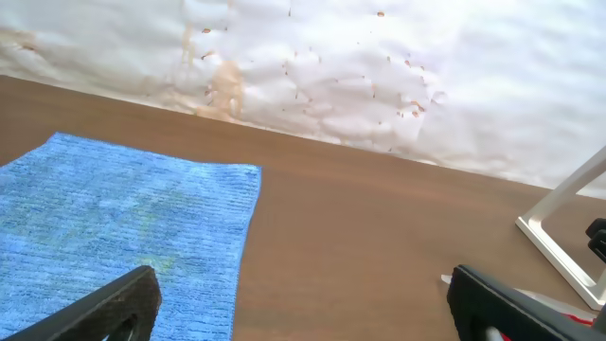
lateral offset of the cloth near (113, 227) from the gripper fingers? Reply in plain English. 20.0 cm to the left to line up with the cloth near (113, 227).
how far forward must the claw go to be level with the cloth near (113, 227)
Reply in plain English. Close to 17.1 cm.
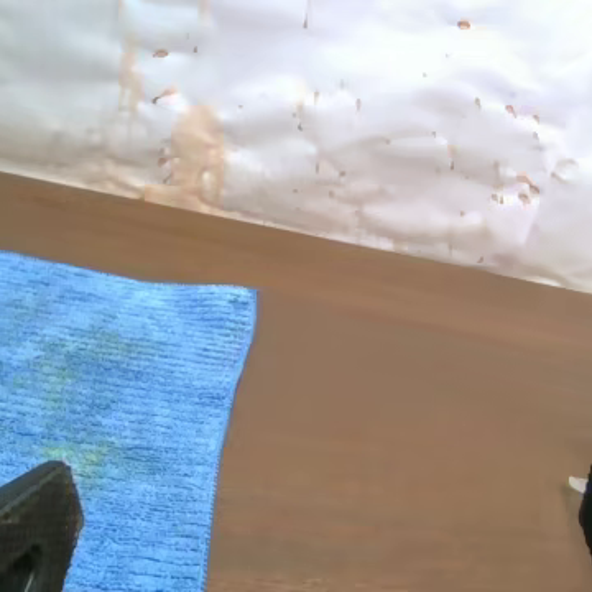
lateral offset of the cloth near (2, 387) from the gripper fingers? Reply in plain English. 20.2 cm to the left to line up with the cloth near (2, 387).
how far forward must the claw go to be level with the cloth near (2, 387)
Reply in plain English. Close to 17.8 cm.
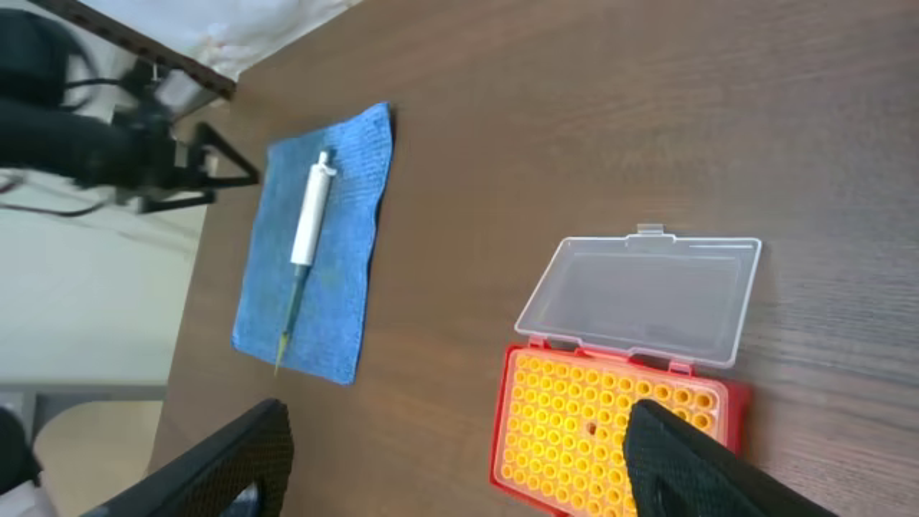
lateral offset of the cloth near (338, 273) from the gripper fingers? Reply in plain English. 14.0 cm to the left to line up with the cloth near (338, 273).
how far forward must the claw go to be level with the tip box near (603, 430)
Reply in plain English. Close to 10.3 cm.
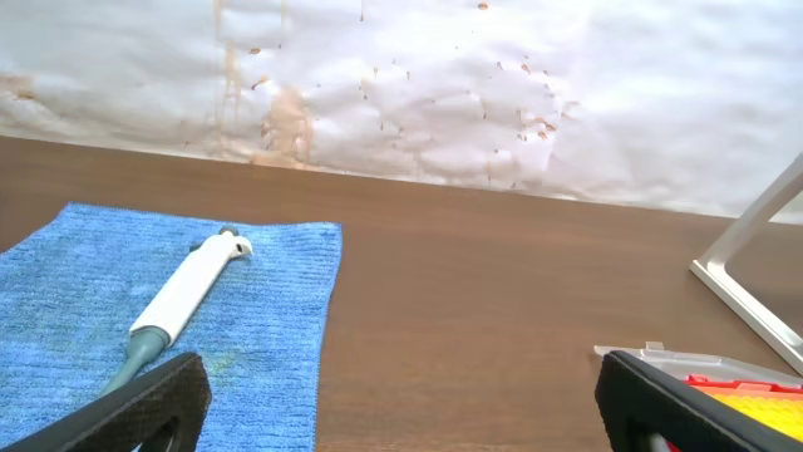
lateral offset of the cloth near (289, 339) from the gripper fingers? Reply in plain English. 9.2 cm to the left to line up with the cloth near (289, 339).
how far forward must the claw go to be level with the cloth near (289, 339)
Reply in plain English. Close to 16.9 cm.
